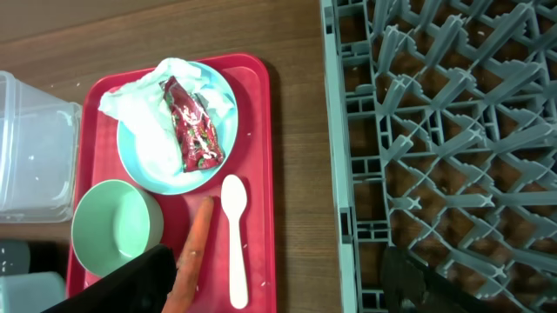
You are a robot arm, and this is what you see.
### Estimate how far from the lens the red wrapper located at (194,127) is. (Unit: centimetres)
Roughly 37.2 centimetres from the viewpoint.

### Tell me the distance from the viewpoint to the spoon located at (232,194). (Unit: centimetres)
Around 35.5 centimetres.

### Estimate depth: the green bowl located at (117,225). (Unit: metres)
Looks like 0.399 metres.

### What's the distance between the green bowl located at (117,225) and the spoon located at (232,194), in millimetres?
Approximately 184 millimetres.

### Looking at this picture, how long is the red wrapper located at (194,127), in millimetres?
I'd put the red wrapper located at (194,127) at 109 millimetres.

